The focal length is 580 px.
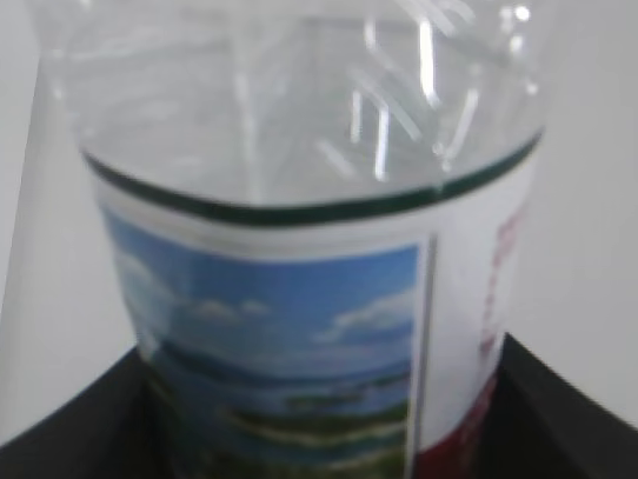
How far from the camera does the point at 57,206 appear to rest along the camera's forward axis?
0.40 metres

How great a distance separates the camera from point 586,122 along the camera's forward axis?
285 mm

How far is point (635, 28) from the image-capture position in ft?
0.92

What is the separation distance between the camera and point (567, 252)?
28.3cm

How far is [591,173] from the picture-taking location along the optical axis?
0.28 metres

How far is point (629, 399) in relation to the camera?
0.27 m

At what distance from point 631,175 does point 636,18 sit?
78 mm

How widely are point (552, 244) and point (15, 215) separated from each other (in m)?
0.35

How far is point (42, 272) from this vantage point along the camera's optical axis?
1.286 feet

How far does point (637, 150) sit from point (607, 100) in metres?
0.03

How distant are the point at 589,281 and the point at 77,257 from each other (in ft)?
1.02

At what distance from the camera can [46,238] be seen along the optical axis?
1.291 ft

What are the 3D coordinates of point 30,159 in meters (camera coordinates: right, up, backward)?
(-0.201, 0.056, -0.406)

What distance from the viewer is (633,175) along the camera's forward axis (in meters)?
0.28

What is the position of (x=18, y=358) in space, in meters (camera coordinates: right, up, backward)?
(-0.199, -0.078, -0.392)

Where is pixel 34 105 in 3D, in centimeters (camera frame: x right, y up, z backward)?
(-20.1, 9.5, -41.1)
